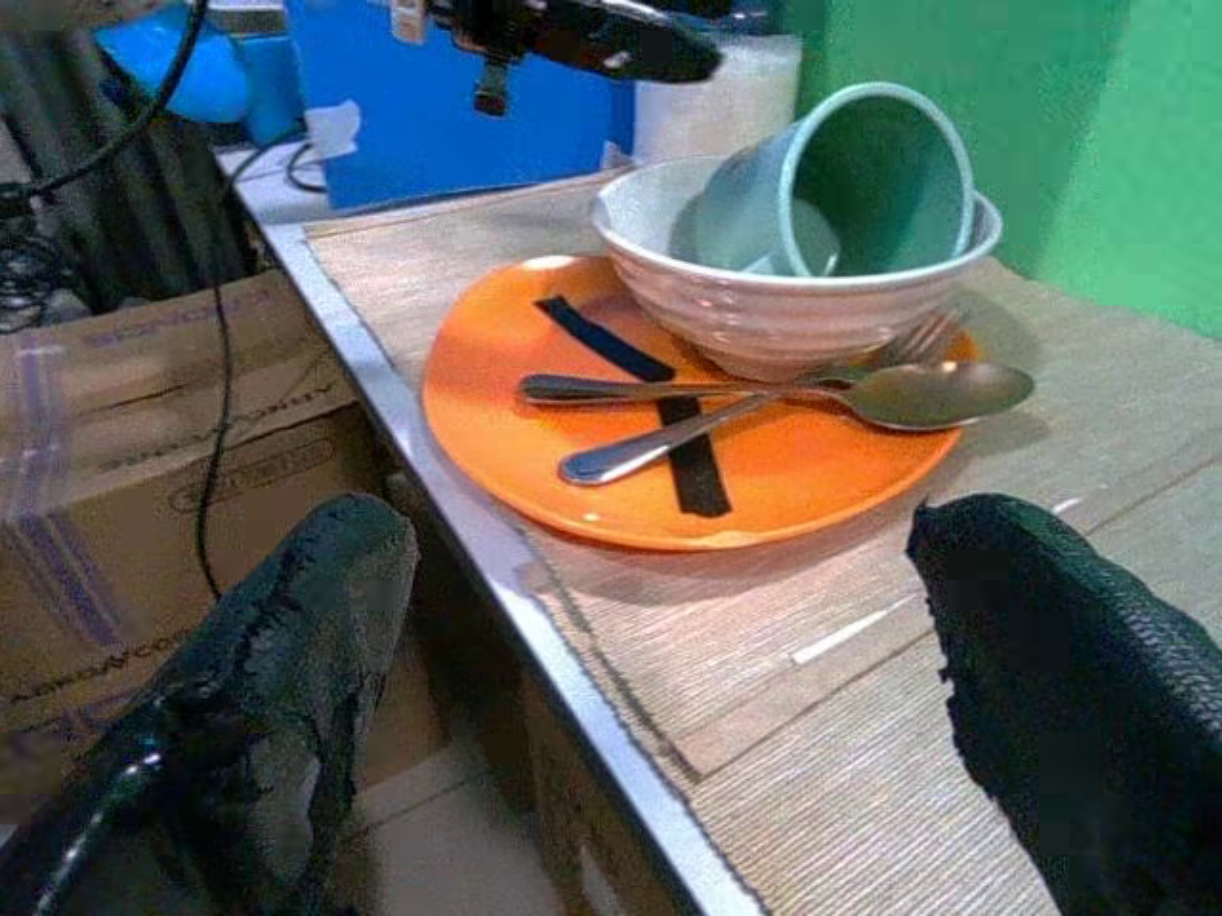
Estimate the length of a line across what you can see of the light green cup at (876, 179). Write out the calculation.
Physical span ≈ 9.8 cm
Edge pixels: (711, 179), (970, 179)
Span in the image = 970 − 711 = 259 px
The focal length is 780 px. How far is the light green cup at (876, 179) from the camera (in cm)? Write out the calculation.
Depth = focal length × physical span / span in the image = 780 × 9.8 / 259 = 29.5 cm
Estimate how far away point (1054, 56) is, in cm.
36.9
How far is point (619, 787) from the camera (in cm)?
19.0
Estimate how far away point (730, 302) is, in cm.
25.3
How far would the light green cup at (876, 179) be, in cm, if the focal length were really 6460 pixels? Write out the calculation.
Depth = focal length × physical span / span in the image = 6460 × 9.8 / 259 = 244.4 cm
